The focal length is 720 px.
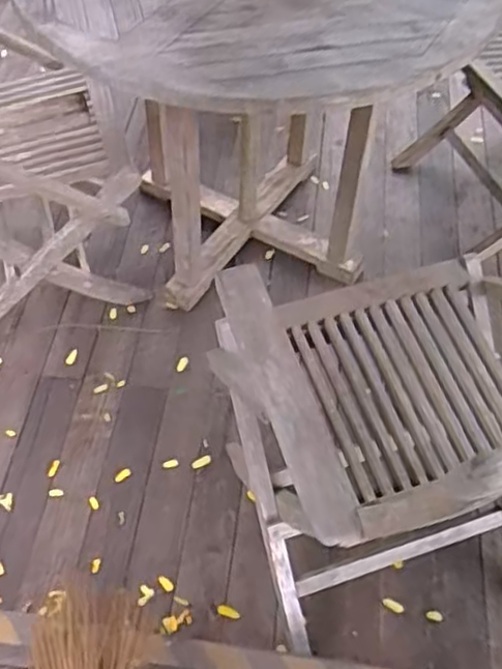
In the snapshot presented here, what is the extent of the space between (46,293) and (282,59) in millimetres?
862

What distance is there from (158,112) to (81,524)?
3.291 feet

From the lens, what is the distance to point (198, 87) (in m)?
1.130

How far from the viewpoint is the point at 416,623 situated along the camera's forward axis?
136.6cm

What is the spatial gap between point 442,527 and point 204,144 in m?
1.218

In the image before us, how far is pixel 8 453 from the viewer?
1554 millimetres

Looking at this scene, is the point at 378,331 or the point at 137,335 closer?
the point at 378,331

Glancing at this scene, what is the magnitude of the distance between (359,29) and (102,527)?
3.429 ft

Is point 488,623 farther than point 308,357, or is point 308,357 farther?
point 488,623

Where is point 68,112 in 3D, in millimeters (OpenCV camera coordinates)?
(-319, -388, 1253)

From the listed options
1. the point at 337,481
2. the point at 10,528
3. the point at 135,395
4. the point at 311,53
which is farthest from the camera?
the point at 135,395

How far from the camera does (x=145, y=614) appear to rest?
1.330m

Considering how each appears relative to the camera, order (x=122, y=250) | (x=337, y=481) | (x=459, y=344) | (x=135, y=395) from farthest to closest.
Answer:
(x=122, y=250)
(x=135, y=395)
(x=459, y=344)
(x=337, y=481)

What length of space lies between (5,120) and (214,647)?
973 millimetres

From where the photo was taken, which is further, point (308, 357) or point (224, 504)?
point (224, 504)

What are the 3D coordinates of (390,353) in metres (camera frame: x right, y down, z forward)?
(0.245, 0.034, 1.279)

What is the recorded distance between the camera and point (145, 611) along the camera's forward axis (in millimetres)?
1344

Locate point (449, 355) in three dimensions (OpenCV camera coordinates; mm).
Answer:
(350, 38, 1287)

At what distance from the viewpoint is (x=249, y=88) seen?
3.691 feet

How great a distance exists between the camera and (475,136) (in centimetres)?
216.6

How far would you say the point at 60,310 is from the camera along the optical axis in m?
1.737

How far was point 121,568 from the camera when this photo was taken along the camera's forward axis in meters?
1.392

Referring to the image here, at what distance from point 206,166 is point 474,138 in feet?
2.628
